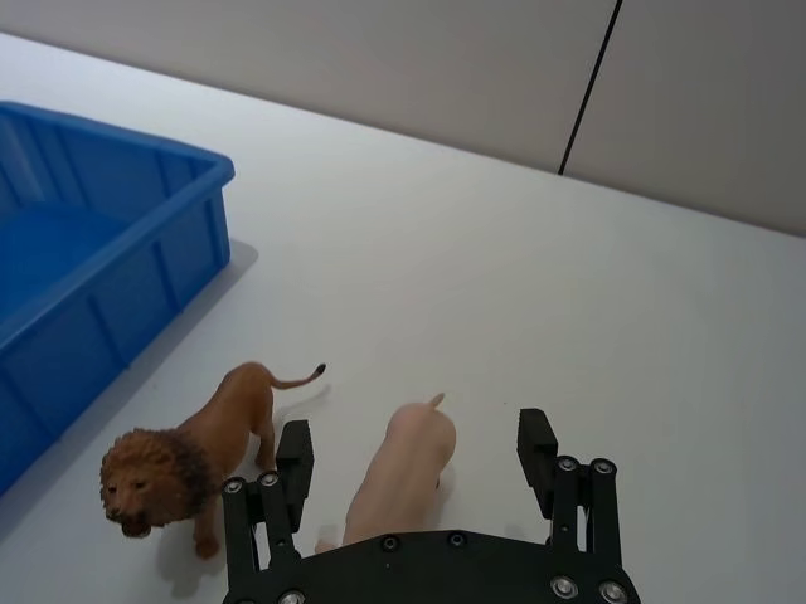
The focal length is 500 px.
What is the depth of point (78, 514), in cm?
20.6
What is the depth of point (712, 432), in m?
0.275
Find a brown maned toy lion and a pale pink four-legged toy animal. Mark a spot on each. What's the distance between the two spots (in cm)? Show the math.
Brown maned toy lion: pixel (202, 447), depth ≈ 17.6 cm
Pale pink four-legged toy animal: pixel (403, 473), depth ≈ 18.4 cm
Difference across the image ≈ 7.3 cm
Depth difference = 18.4 − 17.6 = 0.8 cm
Straight-line distance = √(difference across the image² + depth difference²) = √(7.3² + 0.8²) = 7.3 cm
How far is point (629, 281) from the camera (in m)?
0.371
